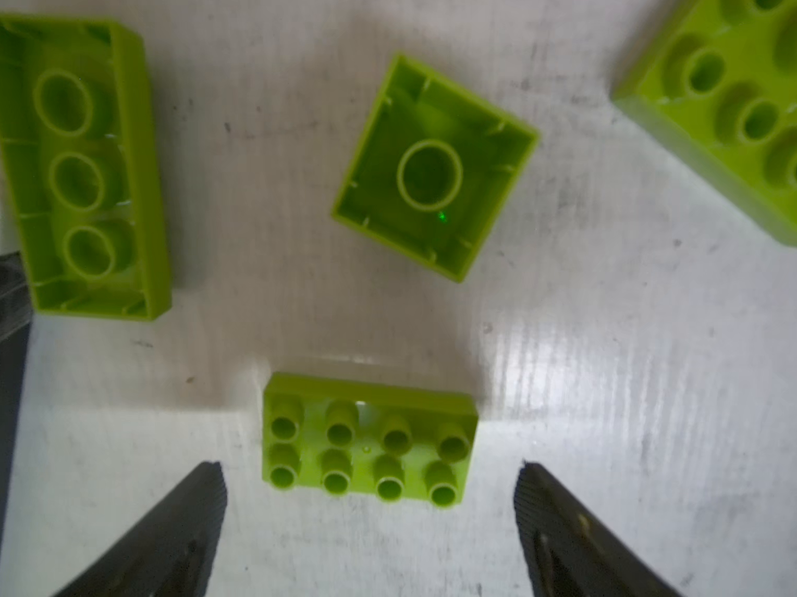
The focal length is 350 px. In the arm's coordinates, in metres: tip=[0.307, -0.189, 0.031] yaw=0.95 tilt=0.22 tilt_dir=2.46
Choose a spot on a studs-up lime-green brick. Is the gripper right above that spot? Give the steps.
Studs-up lime-green brick: pixel (368, 439)
Spot straight below the gripper: (369, 458)
Gap right in the picture ≈ 0.000 m
Gap up in the picture ≈ 0.006 m
Picture right, in the arm's axes = (cos(yaw), sin(yaw)) = (cos(0.95), sin(0.95)) = (0.582, 0.813)
Picture up, in the arm's axes = (-sin(yaw), cos(yaw)) = (-0.813, 0.582)
Move = gap right · picture right + gap up · picture up = 0.000 · (0.582, 0.813) + 0.006 · (-0.813, 0.582) = (-0.005, 0.003) m
Goal = tip + move = (0.307, -0.189) + (-0.005, 0.003) = (0.302, -0.186) m
Distance to move = √((-0.005)² + 0.003²) = 0.006 m
Lined up (within 0.02 m)? 0.006 < 0.02, so yes
